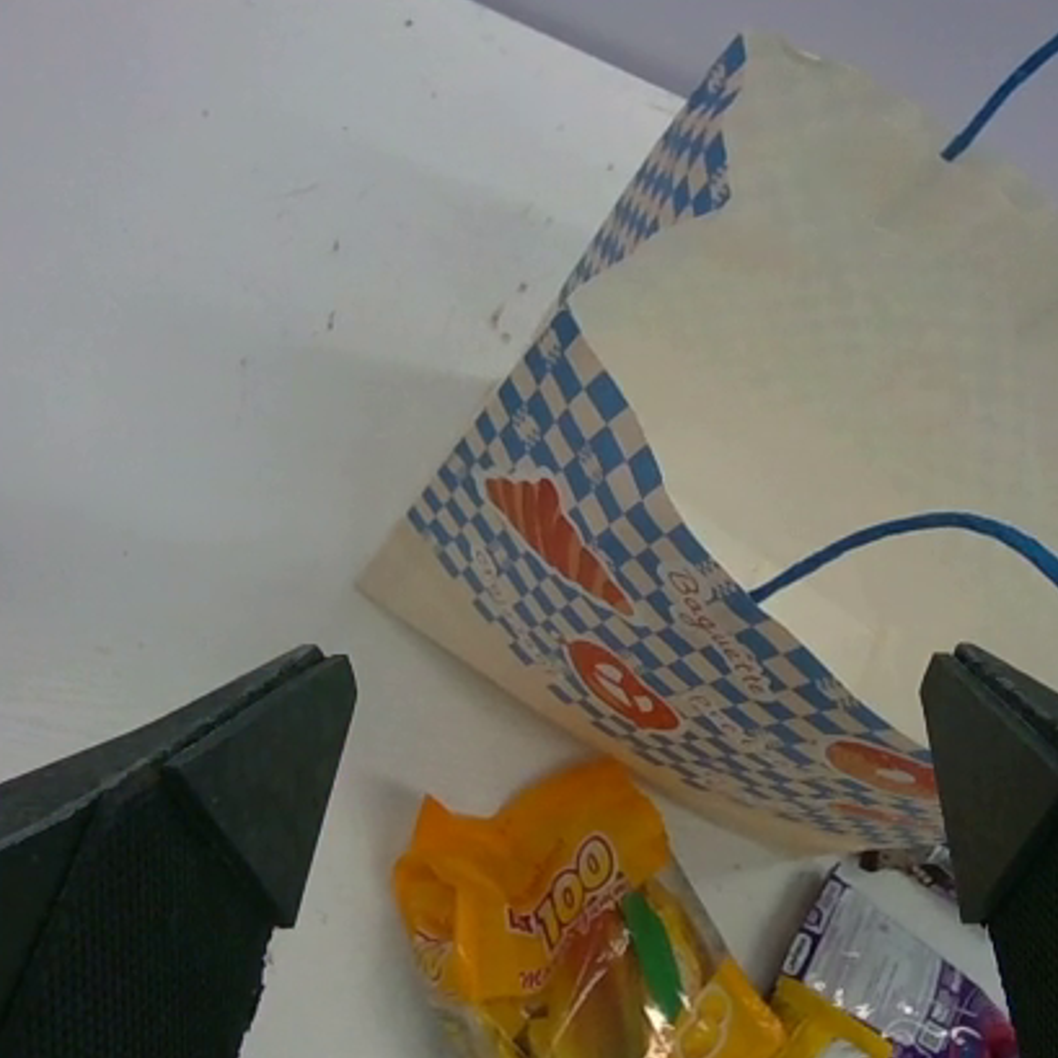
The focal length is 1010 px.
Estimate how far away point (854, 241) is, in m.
0.423
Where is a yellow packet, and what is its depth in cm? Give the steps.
Pixel: (604, 1020)
Edge pixels: (447, 1031), (690, 890)
Span in pixels = sqrt((690 - 447)**2 + (1031 - 890)**2) = 281 px
Physical span ~ 11.8 cm
Distance = focal length * physical span / span in pixels = 1010 * 11.8 / 281 = 42.4 cm
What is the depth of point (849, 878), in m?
0.562
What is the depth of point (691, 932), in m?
0.441
